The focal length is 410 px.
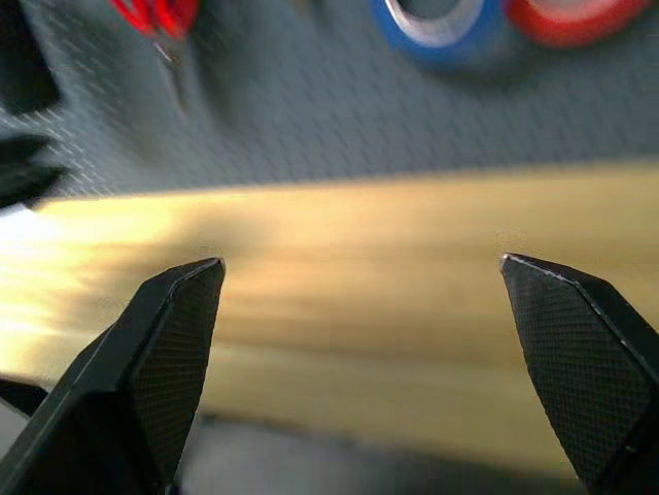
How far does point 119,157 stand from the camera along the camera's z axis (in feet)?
1.865

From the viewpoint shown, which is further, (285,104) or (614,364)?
(285,104)

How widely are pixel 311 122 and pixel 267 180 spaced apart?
108mm

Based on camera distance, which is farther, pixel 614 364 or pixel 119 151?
pixel 119 151

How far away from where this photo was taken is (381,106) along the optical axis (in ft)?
1.390

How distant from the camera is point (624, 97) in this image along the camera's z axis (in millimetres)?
358

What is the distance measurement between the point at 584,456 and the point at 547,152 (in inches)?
15.82

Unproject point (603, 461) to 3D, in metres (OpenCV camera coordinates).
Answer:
(0.046, 0.036, 0.067)

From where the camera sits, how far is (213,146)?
1.682 ft

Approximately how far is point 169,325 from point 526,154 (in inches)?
16.88

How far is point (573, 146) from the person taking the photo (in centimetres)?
39.7

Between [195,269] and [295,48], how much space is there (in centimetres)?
37.4

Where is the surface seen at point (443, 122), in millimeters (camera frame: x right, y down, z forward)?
(119, -125, 418)

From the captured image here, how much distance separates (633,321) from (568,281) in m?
0.013

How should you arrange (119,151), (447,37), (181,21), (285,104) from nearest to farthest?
1. (447,37)
2. (181,21)
3. (285,104)
4. (119,151)

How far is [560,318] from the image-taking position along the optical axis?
0.079m

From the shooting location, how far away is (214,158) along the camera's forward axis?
0.526 metres

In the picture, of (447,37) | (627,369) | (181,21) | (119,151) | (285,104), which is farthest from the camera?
(119,151)

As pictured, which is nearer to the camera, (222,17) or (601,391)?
(601,391)

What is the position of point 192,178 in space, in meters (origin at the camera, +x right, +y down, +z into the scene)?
(-0.188, -0.090, 0.561)

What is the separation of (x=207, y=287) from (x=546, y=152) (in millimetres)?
416

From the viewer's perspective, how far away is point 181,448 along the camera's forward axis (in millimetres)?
73

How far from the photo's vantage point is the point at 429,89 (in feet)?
1.305
